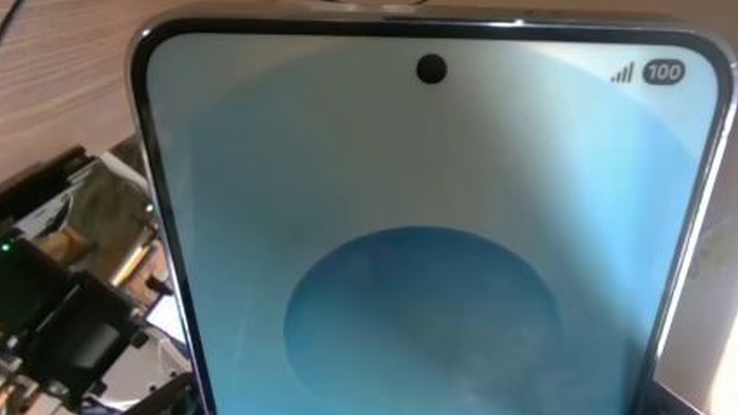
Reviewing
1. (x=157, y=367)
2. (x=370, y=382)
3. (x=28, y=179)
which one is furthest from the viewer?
(x=28, y=179)

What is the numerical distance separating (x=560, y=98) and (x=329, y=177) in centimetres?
3.0

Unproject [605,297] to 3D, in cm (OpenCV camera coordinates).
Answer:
(3.3, 1.3, 7.6)

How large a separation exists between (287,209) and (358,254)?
11 mm

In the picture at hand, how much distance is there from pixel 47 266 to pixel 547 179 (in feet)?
1.702

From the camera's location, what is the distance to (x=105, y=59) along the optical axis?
467mm

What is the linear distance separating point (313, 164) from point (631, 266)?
4.5 cm

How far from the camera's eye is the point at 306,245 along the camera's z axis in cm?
7.7

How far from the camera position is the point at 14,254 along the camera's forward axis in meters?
0.487

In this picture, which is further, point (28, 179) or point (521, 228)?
point (28, 179)

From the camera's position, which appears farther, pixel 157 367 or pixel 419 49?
pixel 157 367

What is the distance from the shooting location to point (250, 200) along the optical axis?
75 millimetres

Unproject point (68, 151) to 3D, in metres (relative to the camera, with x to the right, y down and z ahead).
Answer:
(-0.289, -0.054, 0.572)

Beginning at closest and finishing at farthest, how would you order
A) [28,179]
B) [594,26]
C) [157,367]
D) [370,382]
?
[594,26], [370,382], [157,367], [28,179]

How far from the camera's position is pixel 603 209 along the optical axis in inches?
2.77

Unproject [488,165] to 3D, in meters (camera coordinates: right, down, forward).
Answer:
(0.015, -0.005, 0.069)

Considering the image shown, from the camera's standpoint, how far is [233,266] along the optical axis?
8.0 cm

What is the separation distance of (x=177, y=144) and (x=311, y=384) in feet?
0.133

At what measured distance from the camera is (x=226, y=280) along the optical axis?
0.265ft

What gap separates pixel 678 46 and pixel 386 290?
4.8cm

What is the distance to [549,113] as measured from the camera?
0.066 meters

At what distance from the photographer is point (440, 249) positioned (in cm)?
7.5

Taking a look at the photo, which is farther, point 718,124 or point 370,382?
point 370,382
